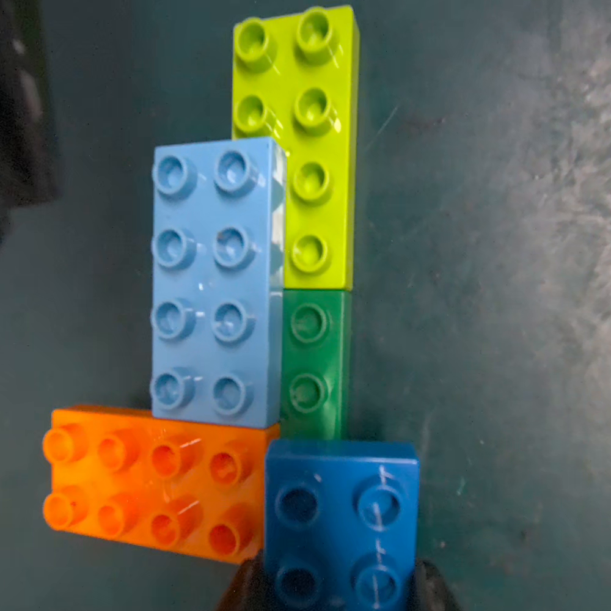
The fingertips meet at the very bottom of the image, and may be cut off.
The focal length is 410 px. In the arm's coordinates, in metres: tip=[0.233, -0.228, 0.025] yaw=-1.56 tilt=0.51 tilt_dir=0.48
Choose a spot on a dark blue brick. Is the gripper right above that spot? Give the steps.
Dark blue brick: at (341, 508)
Spot straight below the gripper: (344, 591)
Gap right in the image ~ 0.004 m
Gap up in the image ~ 0.025 m
Image right, in the arm's axes = (cos(yaw), sin(yaw)) = (cos(-1.56), sin(-1.56)) = (0.011, -1.000)
Image up, in the arm's axes = (-sin(yaw), cos(yaw)) = (1.000, 0.011)
Move = gap right * image right + gap up * image up = 0.004 * (0.011, -1.000) + 0.025 * (1.000, 0.011) = (0.025, -0.004) m
New position = tip + move = (0.233, -0.228) + (0.025, -0.004) = (0.258, -0.232) m
Distance to move = sqrt(0.025**2 + (-0.004)**2) = 0.025 m
Lined up (within 0.02 m)? 0.025 >= 0.02, so no
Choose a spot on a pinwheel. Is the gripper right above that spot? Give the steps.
Pinwheel: at (215, 280)
Spot straight below the gripper: (344, 591)
Gap right in the image ~ -0.026 m
Gap up in the image ~ 0.067 m
Image right, in the arm's axes = (cos(yaw), sin(yaw)) = (cos(-1.56), sin(-1.56)) = (0.011, -1.000)
Image up, in the arm's axes = (-sin(yaw), cos(yaw)) = (1.000, 0.011)
Move = gap right * image right + gap up * image up = -0.026 * (0.011, -1.000) + 0.067 * (1.000, 0.011) = (0.067, 0.027) m
New position = tip + move = (0.233, -0.228) + (0.067, 0.027) = (0.300, -0.201) m
Distance to move = sqrt(0.067**2 + 0.027**2) = 0.072 m
Lined up (within 0.02 m)? 0.072 >= 0.02, so no
